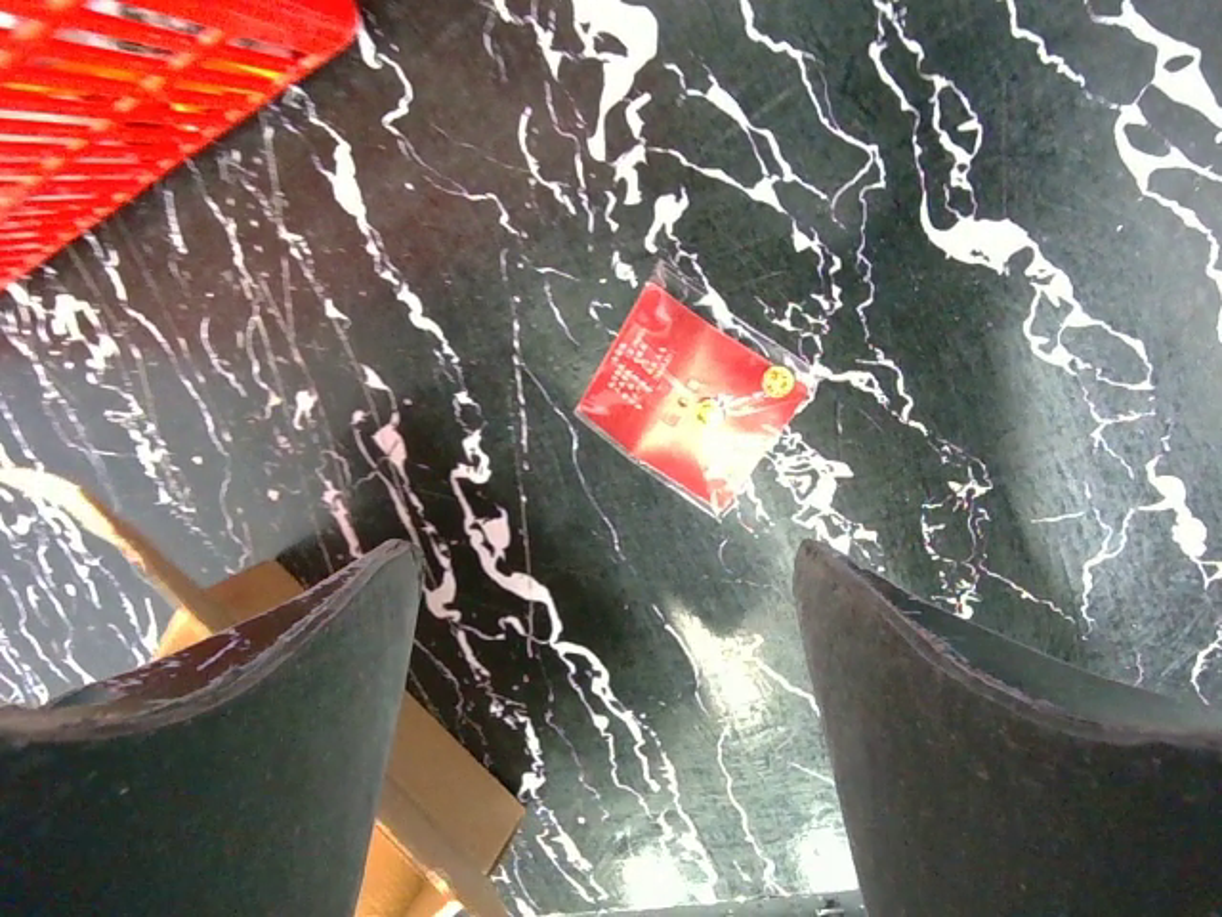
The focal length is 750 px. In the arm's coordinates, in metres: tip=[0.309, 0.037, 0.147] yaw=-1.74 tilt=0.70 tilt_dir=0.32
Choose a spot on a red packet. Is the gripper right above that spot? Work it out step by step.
Red packet: at (697, 405)
Going straight down, the gripper lands at: (751, 427)
Gap right in the image: about -0.019 m
Gap up in the image: about 0.007 m
Image right, in the arm's axes = (cos(yaw), sin(yaw)) = (cos(-1.74), sin(-1.74)) = (-0.168, -0.986)
Image up, in the arm's axes = (-sin(yaw), cos(yaw)) = (0.986, -0.168)
Move = gap right * image right + gap up * image up = -0.019 * (-0.168, -0.986) + 0.007 * (0.986, -0.168) = (0.010, 0.018) m
Goal = tip + move = (0.309, 0.037) + (0.010, 0.018) = (0.319, 0.055) m
Distance to move = sqrt(0.010^2 + 0.018^2) = 0.021 m
Lined up (within 0.02 m)? 0.021 >= 0.02, so no
